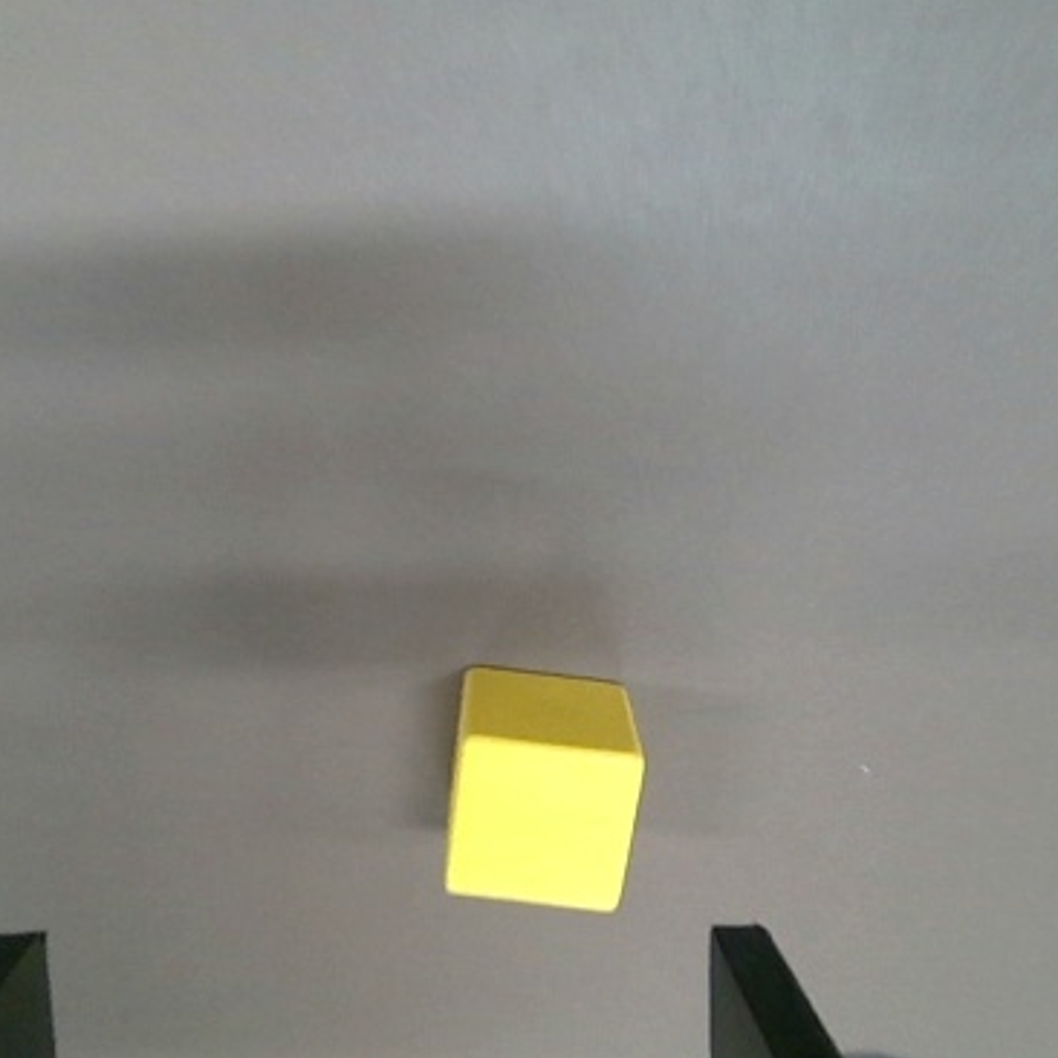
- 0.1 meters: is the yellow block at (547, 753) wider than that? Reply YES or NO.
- NO
